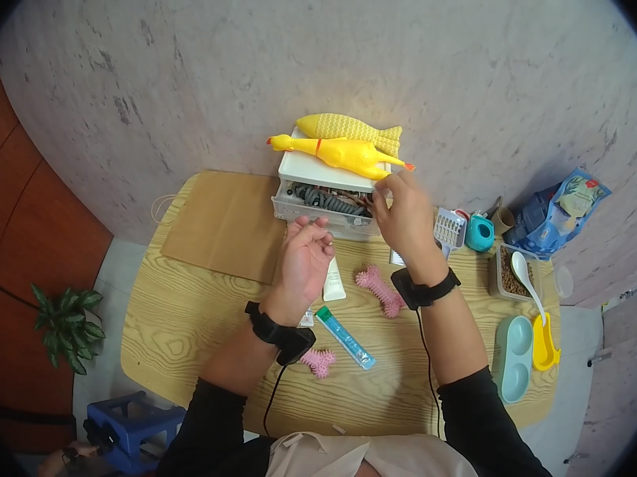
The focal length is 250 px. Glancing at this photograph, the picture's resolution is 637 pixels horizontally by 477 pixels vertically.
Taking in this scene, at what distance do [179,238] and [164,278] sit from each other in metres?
0.106

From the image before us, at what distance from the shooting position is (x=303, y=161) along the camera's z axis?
1.364 ft

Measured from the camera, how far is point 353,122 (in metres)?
0.404

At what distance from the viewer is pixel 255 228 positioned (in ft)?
1.779

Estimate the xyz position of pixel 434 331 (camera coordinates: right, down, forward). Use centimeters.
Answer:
(16.9, 13.7, 31.2)

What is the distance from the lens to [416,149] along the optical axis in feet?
1.527

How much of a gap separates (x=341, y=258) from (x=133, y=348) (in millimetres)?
544

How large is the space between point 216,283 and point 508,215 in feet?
2.495

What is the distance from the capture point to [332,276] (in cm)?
49.4

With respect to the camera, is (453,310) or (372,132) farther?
(372,132)

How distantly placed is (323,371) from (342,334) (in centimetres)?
8.5

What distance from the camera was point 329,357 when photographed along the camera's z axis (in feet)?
1.357

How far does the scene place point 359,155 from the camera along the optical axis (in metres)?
0.375

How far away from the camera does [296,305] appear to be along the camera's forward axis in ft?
1.116

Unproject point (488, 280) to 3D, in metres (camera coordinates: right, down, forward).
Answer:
(0.413, 0.105, 0.485)

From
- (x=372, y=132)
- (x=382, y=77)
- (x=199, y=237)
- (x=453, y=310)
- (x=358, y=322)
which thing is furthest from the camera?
(x=199, y=237)

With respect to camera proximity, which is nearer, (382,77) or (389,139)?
(382,77)

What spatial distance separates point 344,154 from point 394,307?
0.301m

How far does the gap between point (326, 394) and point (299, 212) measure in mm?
349

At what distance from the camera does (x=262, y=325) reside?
0.336m

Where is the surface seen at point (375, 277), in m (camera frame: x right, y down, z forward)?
(0.114, 0.079, 0.480)

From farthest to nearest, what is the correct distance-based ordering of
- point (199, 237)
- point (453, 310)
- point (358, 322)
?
point (199, 237)
point (358, 322)
point (453, 310)
